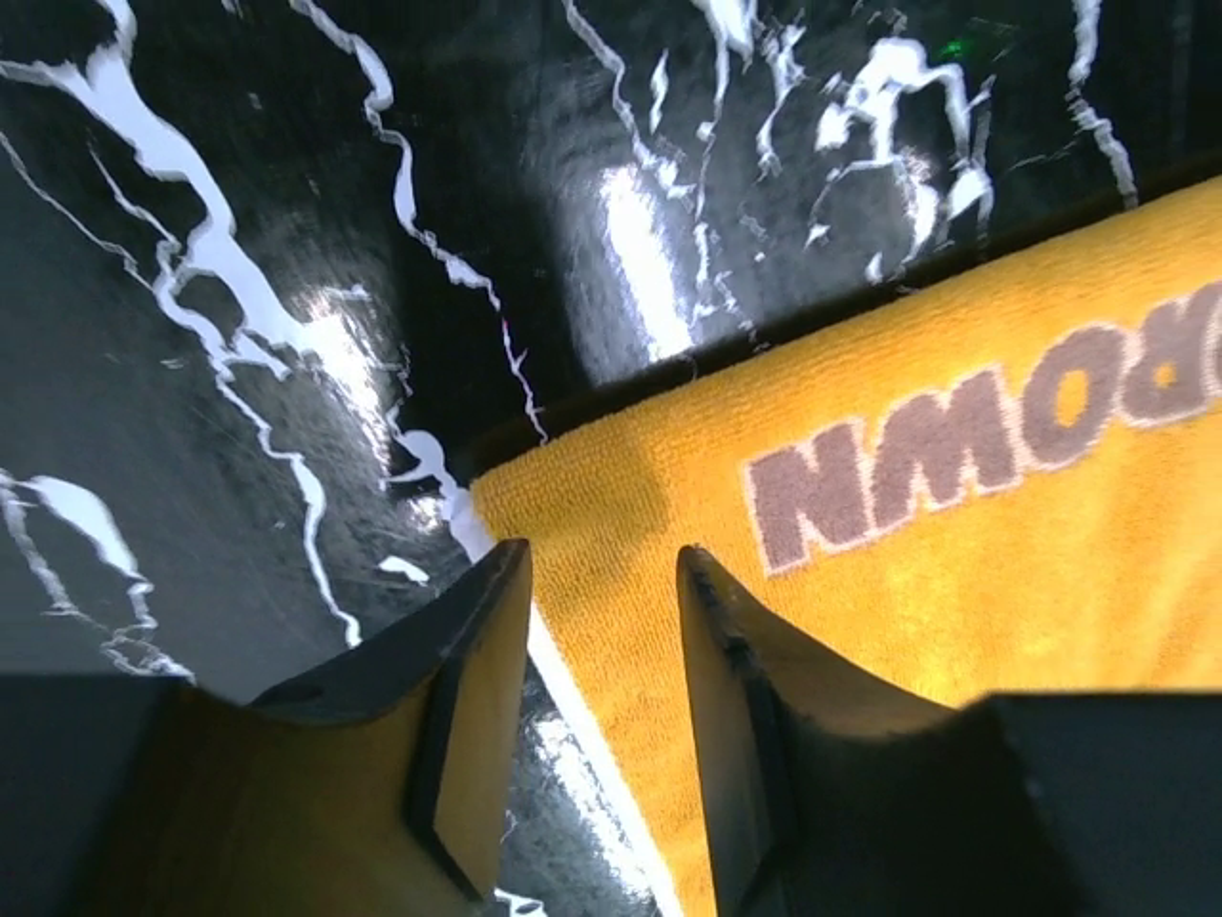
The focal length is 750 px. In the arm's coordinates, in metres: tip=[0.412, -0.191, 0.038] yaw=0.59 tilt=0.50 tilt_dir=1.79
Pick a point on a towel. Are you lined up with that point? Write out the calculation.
Towel: at (965, 482)
Going straight down, the gripper lands at: (593, 533)
Gap right in the image ≈ 0.089 m
Gap up in the image ≈ 0.005 m
Image right, in the arm's axes = (cos(yaw), sin(yaw)) = (cos(0.59), sin(0.59)) = (0.831, 0.556)
Image up, in the arm's axes = (-sin(yaw), cos(yaw)) = (-0.556, 0.831)
Move = gap right × image right + gap up × image up = 0.089 × (0.831, 0.556) + 0.005 × (-0.556, 0.831) = (0.071, 0.054) m
Target = tip + move = (0.412, -0.191) + (0.071, 0.054) = (0.483, -0.137) m
Distance to move = √(0.071² + 0.054²) = 0.089 m
Lined up (within 0.02 m)? 0.089 ≥ 0.02, so no
